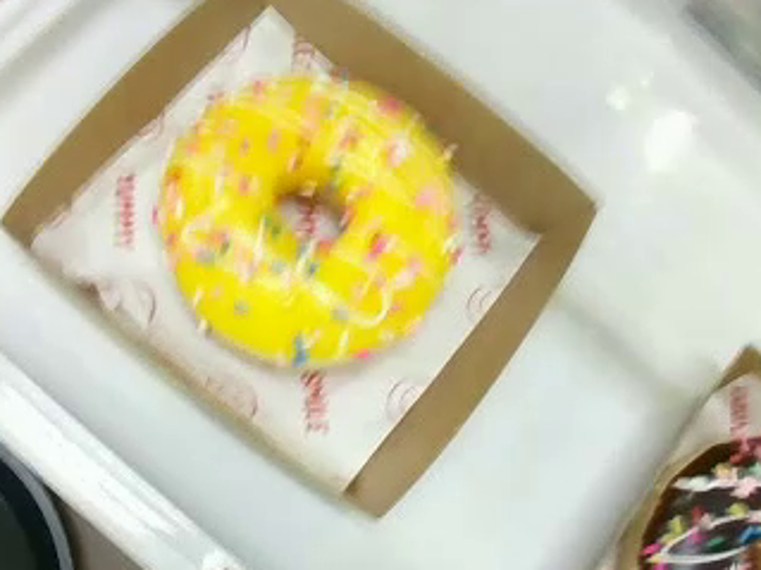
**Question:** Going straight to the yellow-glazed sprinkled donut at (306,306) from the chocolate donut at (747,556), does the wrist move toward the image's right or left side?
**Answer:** Left.

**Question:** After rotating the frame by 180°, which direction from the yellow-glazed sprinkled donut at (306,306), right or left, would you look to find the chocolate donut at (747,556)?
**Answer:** Left.

